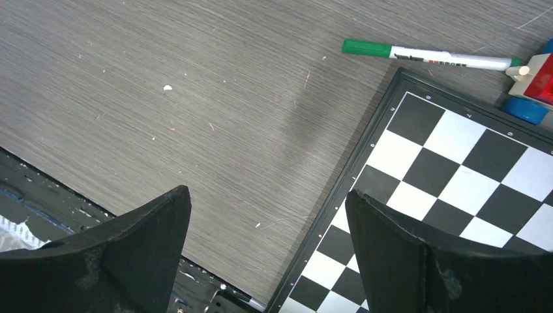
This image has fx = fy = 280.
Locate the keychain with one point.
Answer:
No keychain in view, so I can't say.
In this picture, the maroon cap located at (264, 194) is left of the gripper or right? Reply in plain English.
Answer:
The camera can't see the maroon cap from here.
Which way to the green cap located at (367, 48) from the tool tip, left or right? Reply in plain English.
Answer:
Easy: right.
